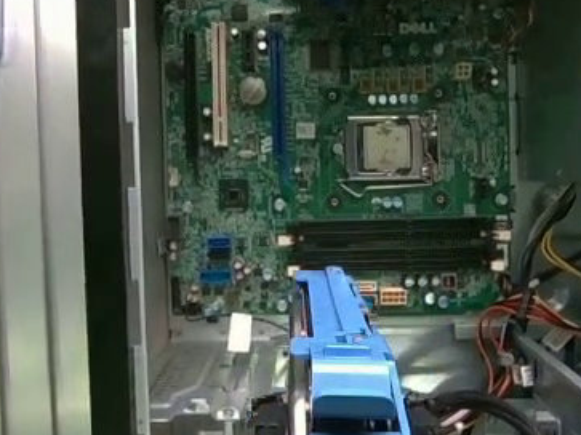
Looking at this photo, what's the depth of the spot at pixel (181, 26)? 44.4 centimetres.
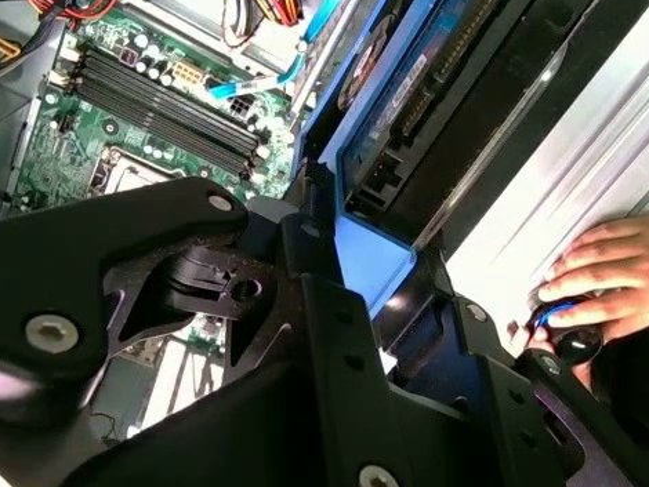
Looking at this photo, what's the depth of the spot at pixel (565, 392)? 10.8 centimetres.
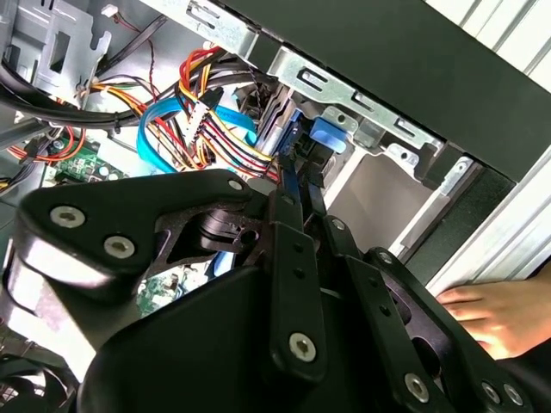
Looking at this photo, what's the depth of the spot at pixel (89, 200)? 7.5 centimetres.
